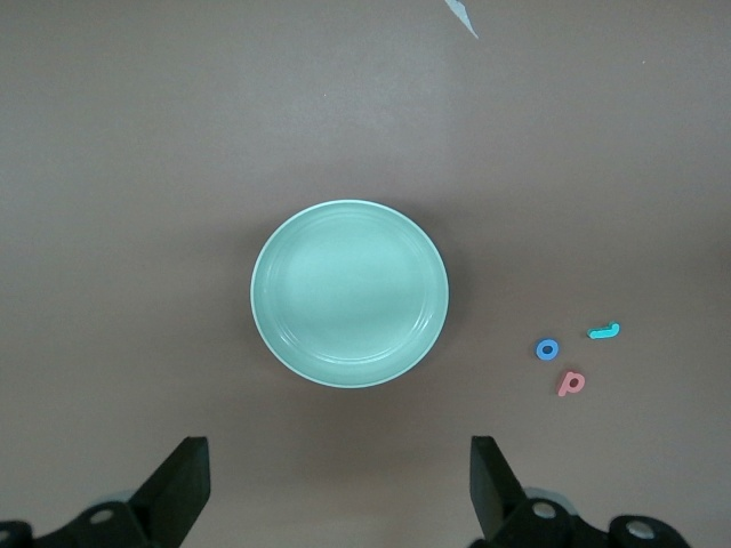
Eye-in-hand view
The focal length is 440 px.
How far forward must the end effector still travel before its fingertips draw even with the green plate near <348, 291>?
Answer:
11.9in
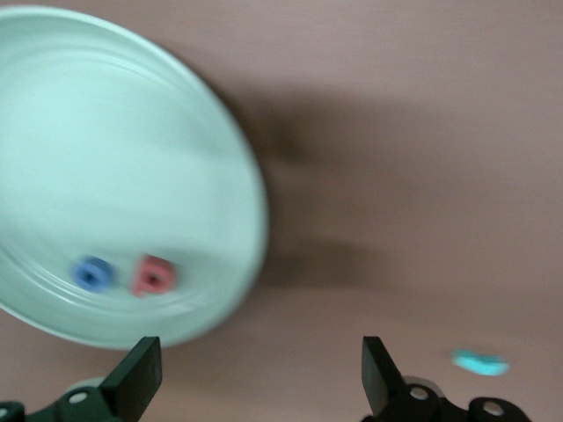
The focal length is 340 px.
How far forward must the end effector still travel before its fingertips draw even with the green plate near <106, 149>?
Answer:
1.6in
